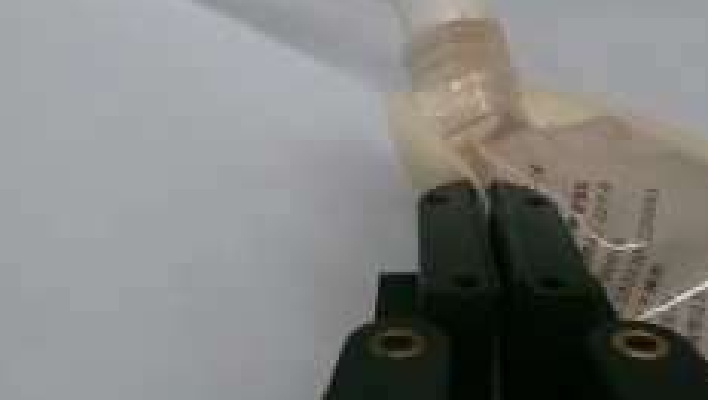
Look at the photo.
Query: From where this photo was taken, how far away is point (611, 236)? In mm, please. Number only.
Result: 102
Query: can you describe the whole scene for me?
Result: a dark two-fingered gripper is closed around or right up against a soft, clear pouch with a ribbed white cap and dark printed text on it. something pale and cream-coloured sits behind the pouch. the background is a plain, light greyish-blue surface.
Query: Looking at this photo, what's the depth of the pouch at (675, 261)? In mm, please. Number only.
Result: 97
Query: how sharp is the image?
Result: a bit soft and blurry
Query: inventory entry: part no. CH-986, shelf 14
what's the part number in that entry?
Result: CH-986
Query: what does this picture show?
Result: it shows a dark robot gripper at a see-through spouted pouch with a white cap, against a plain pale surface.
